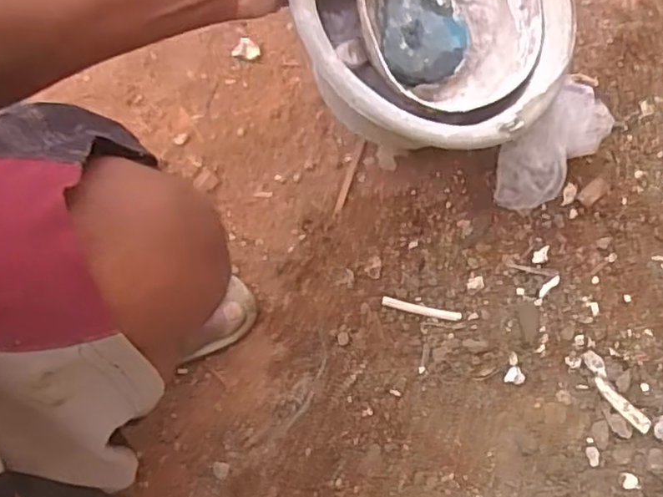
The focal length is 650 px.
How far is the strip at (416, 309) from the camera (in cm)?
68.7
